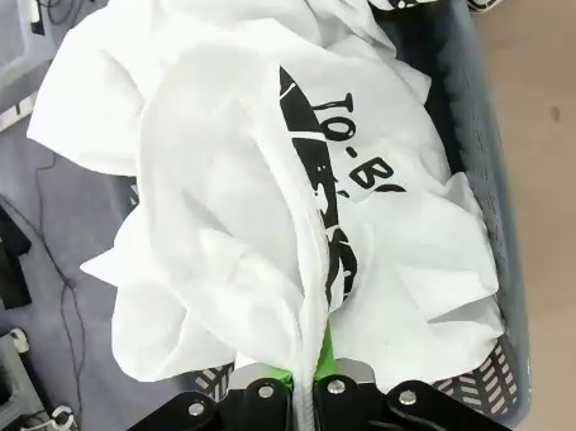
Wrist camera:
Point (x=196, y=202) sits 13 centimeters from the camera.
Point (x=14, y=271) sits 159 centimeters from the camera.
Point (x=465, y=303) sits 24 centimeters from the camera.
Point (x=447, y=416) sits 9 centimeters from the camera.
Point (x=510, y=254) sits 22 centimeters from the camera.
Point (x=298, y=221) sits 12 centimeters from the camera.
